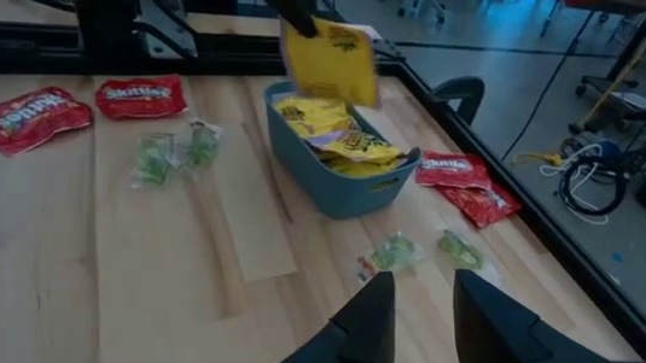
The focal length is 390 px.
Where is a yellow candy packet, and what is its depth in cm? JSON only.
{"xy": [331, 60], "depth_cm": 28.0}
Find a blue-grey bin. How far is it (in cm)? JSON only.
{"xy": [337, 181], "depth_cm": 31.8}
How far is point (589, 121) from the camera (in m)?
2.789
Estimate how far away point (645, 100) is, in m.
2.933
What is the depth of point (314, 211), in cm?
36.0
